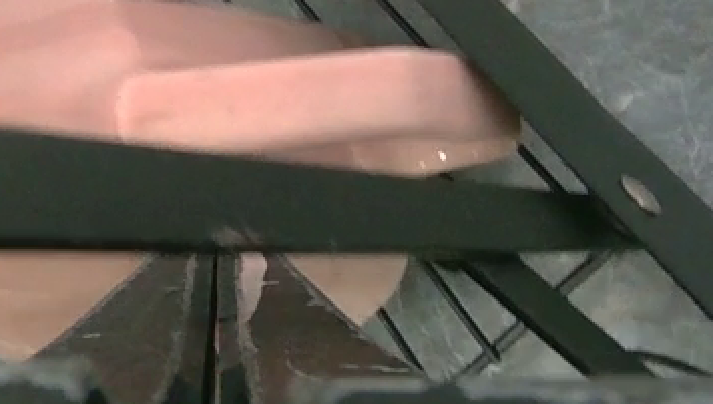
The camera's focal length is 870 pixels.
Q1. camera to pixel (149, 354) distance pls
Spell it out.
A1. eighty millimetres

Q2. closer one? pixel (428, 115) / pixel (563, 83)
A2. pixel (428, 115)

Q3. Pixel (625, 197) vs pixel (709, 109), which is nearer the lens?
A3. pixel (625, 197)

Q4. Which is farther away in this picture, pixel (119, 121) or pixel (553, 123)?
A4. pixel (553, 123)

